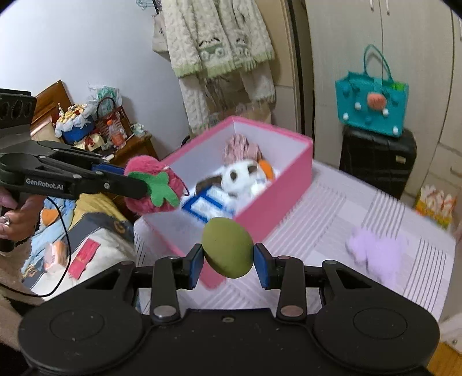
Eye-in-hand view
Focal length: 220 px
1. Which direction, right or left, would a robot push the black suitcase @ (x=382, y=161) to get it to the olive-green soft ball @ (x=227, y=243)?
left
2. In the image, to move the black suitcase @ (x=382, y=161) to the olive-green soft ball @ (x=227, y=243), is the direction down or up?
down
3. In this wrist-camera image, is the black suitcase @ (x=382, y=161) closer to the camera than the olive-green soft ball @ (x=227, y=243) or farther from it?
farther
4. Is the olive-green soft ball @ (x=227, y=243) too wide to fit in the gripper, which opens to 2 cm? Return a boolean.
true
